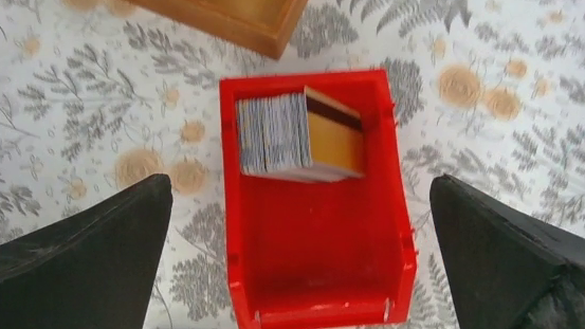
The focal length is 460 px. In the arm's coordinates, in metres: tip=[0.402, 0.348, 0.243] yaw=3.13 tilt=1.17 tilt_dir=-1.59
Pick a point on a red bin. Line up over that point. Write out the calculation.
Red bin: at (322, 253)
Where the gripper would land: (296, 235)
Offset right in the picture ≈ 0.021 m
Offset up in the picture ≈ -0.014 m
Picture right, in the arm's axes = (cos(yaw), sin(yaw)) = (cos(3.13), sin(3.13)) = (-1.000, 0.012)
Picture up, in the arm's axes = (-sin(yaw), cos(yaw)) = (-0.012, -1.000)
Move = offset right * picture right + offset up * picture up = 0.021 * (-1.000, 0.012) + (-0.014) * (-0.012, -1.000) = (-0.021, 0.014) m
Target = tip + move = (0.402, 0.348) + (-0.021, 0.014) = (0.381, 0.362) m
Distance to move = sqrt((-0.021)^2 + 0.014^2) = 0.025 m
Lined up before the move (within 0.02 m)? 0.025 >= 0.02, so no
